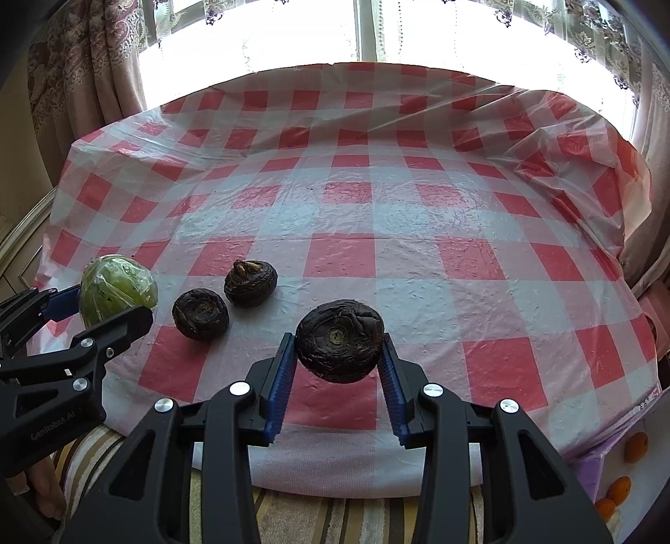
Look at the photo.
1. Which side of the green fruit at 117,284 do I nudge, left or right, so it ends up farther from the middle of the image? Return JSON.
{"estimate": "right"}
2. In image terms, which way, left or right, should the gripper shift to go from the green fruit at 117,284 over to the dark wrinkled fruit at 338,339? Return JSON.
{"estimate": "right"}
